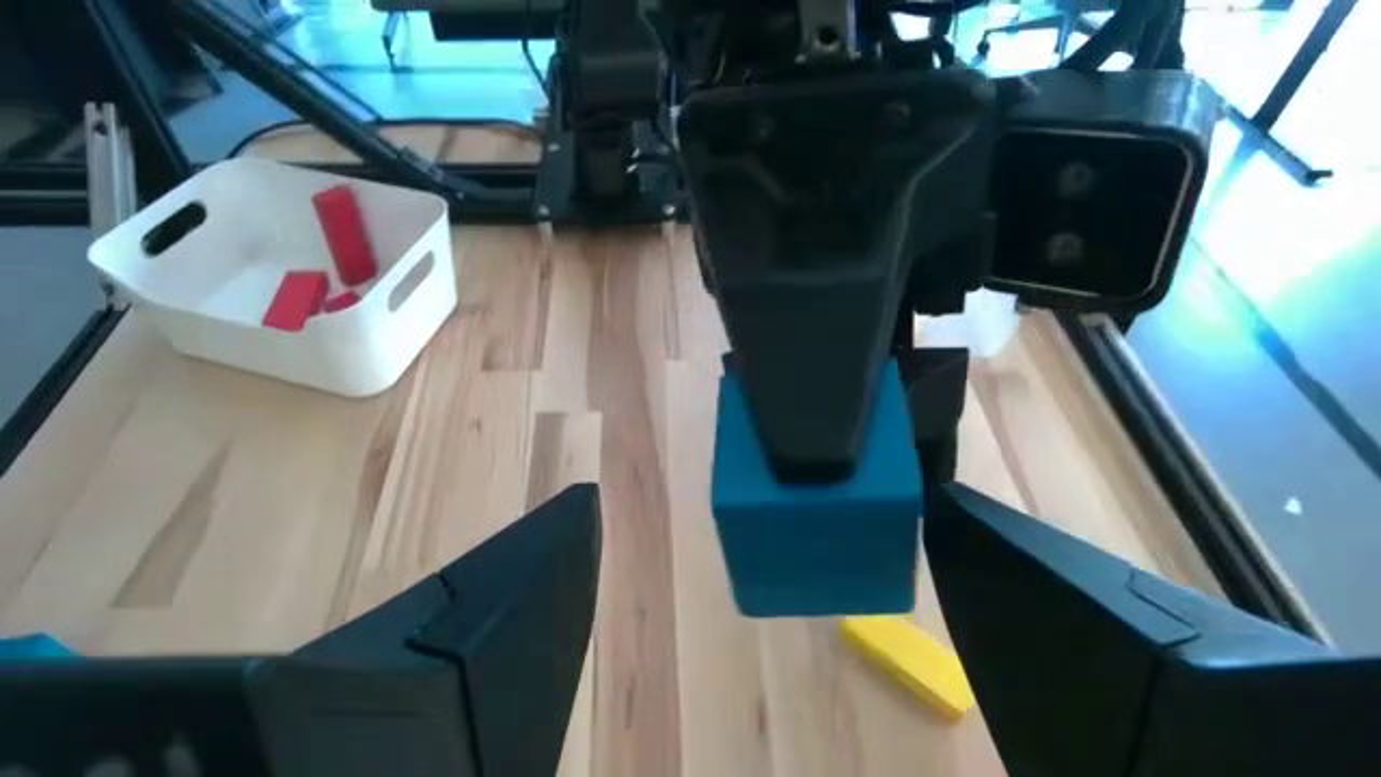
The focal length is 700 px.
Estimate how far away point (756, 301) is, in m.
0.109
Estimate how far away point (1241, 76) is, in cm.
292.0
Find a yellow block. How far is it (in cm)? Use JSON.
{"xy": [907, 668], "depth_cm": 35.5}
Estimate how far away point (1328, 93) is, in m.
2.738
